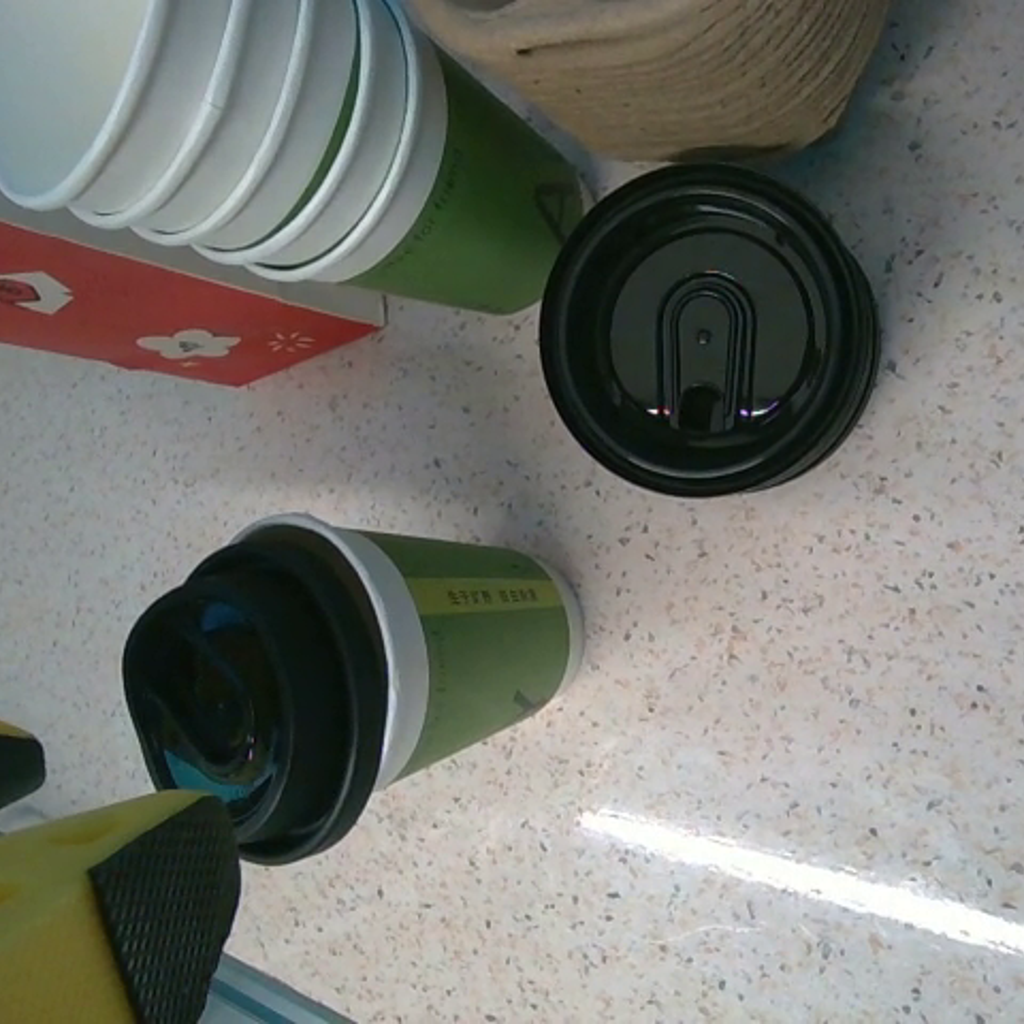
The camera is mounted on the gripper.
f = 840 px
Which way would a fan aimed from the black lid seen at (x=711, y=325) at the paper cup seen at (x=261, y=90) push the air, right or left as seen by the camera?

left

Which direction should the black lid be nudged, left or right, to bring it sideways toward the paper cup in the picture?

left

